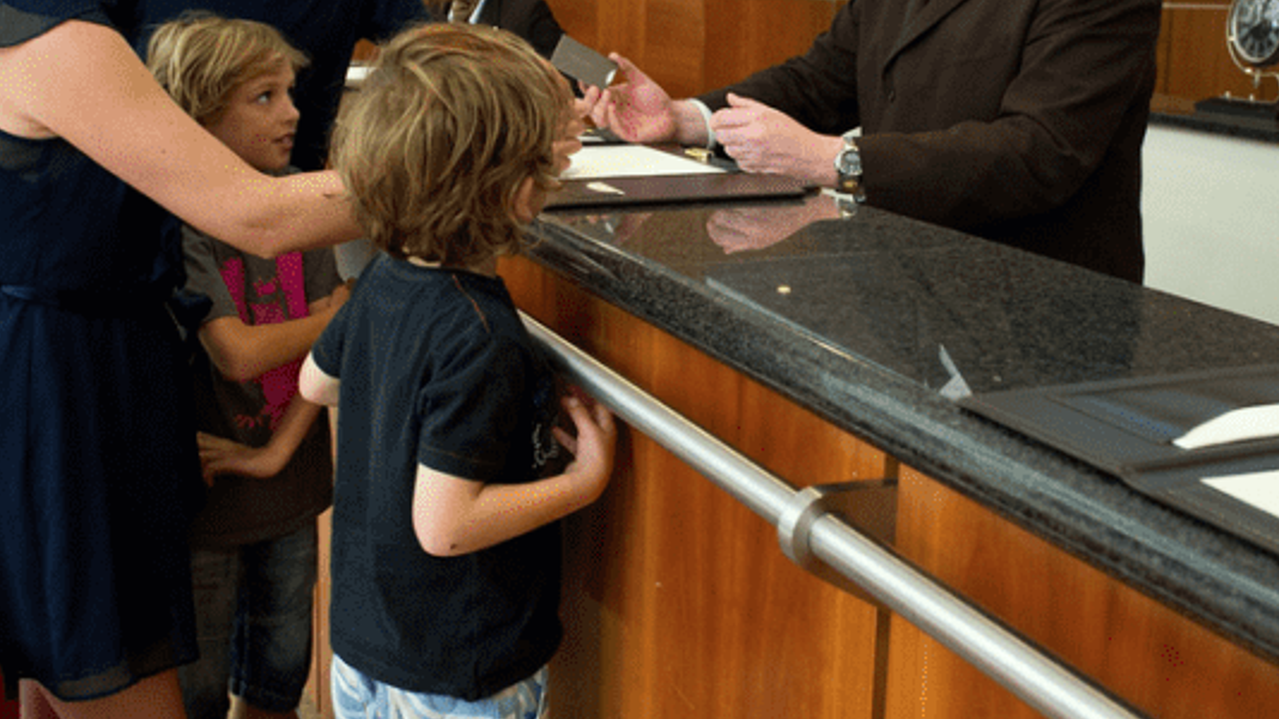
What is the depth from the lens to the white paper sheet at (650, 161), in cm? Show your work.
Edges: (563, 175), (718, 168)
True size across the view ≈ 21.1 cm
Size in the image = √((718 − 563)² + (175 − 168)²) = 155 px
Focal length ≈ 1690 px
Distance from the camera = focal length × true size / size in the image = 1690 × 21.1 / 155 = 230.1 cm
